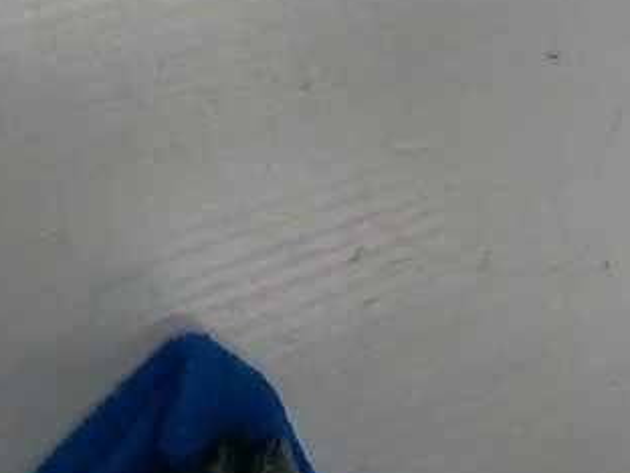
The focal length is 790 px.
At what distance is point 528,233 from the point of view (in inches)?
6.71

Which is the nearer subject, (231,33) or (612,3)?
(231,33)

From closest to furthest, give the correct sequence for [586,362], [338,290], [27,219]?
[27,219] → [338,290] → [586,362]

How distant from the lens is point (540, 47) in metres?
0.164

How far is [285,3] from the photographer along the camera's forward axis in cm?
14.4

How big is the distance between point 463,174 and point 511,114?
1.6cm

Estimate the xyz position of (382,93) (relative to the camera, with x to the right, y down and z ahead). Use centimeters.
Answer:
(1.3, -2.7, 15.3)

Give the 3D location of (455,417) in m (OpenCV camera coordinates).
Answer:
(0.031, 0.040, 0.172)

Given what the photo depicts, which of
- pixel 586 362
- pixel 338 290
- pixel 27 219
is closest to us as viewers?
pixel 27 219

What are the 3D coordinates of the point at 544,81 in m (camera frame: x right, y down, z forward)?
(0.047, -0.031, 0.165)

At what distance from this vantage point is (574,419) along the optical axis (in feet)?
0.604

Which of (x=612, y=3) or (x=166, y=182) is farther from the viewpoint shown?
(x=612, y=3)

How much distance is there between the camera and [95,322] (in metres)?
0.141

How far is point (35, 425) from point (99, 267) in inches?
1.24

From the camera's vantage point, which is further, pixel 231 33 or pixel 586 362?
pixel 586 362

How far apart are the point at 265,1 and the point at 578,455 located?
0.126m

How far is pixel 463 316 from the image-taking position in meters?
0.168

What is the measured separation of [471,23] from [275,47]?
0.132 feet

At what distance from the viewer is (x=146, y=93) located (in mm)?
138

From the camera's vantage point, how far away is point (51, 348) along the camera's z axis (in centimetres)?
13.8

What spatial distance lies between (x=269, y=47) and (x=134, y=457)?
78mm

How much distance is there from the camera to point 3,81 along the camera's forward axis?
0.129m

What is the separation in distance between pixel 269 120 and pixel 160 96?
0.066 ft
